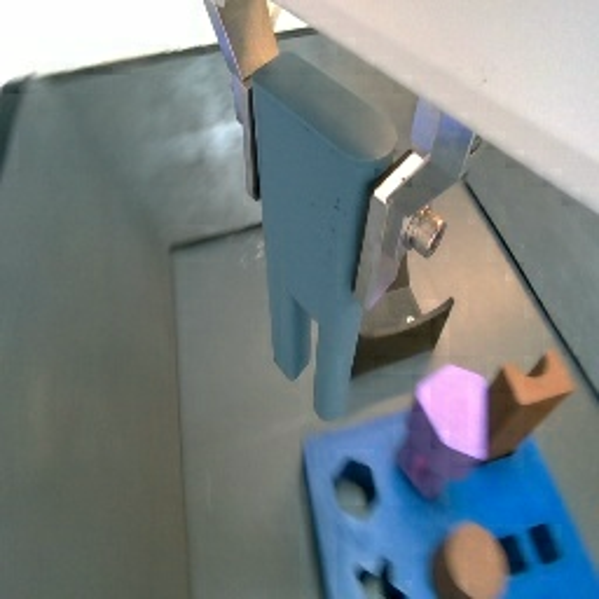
Work out how far pixel (x=38, y=417) is from the camera's viewpoint. Use centimeters.

31.0

Next: depth of pixel (x=539, y=300) minus depth of pixel (x=277, y=497). Use centimeters.

11.6

Say whether pixel (x=420, y=300) is located less than 90cm from the camera that shot this. (yes/no)

Yes.

